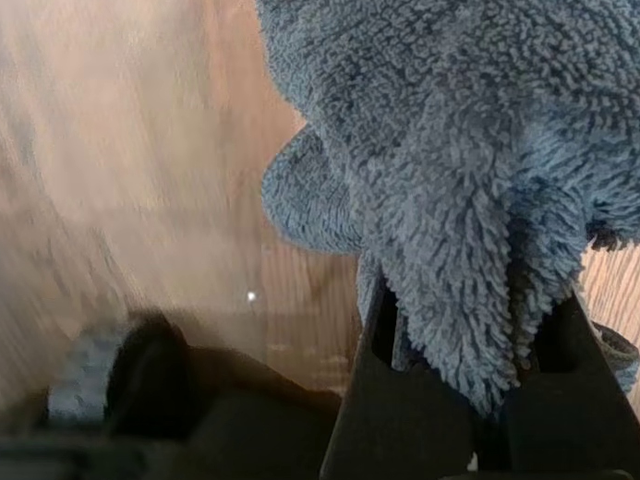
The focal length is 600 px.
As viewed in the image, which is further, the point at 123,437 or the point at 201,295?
the point at 201,295

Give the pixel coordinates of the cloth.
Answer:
[464,85]

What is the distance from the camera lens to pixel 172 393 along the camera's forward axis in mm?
601

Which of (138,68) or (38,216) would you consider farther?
(38,216)

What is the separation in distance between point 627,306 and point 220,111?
39.7 centimetres

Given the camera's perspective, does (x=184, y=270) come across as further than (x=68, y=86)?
Yes

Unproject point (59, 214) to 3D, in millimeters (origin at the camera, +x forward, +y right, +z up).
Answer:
(584, -235, 25)

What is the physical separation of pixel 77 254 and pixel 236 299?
0.513ft

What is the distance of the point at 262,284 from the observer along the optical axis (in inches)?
22.88

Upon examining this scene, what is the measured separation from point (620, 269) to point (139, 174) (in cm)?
42.8

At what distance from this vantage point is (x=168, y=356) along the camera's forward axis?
0.600 metres

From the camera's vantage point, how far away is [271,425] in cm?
57.4

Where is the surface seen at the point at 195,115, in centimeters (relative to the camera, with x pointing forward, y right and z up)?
(49.8, -10.0, 10.2)

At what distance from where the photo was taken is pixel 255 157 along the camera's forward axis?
50.7cm

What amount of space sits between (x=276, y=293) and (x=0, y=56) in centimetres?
29.9

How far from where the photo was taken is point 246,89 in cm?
47.5

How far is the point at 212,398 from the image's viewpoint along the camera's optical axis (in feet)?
2.228

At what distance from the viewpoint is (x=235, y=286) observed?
588mm
